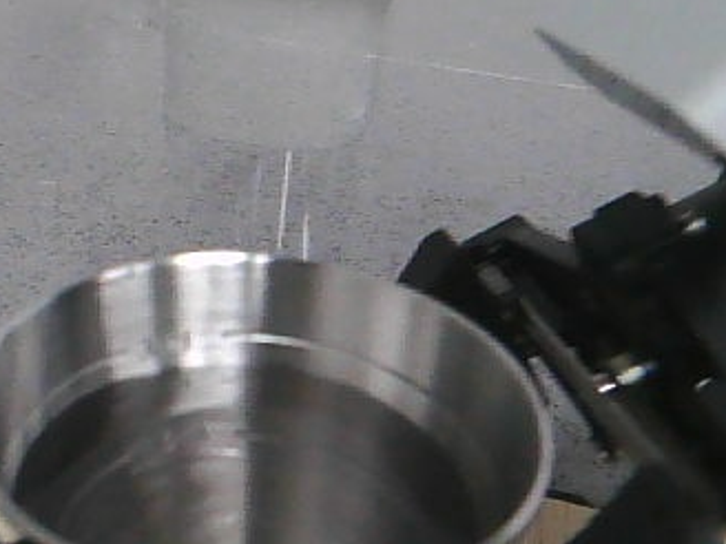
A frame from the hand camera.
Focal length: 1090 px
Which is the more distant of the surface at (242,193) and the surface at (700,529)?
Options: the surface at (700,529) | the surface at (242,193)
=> the surface at (242,193)
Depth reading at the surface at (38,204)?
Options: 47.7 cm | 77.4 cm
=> 47.7 cm
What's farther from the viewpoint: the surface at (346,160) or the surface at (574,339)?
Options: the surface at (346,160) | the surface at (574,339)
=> the surface at (346,160)
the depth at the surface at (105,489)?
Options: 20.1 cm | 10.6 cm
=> 10.6 cm
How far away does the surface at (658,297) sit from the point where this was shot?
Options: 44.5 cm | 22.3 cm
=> 22.3 cm
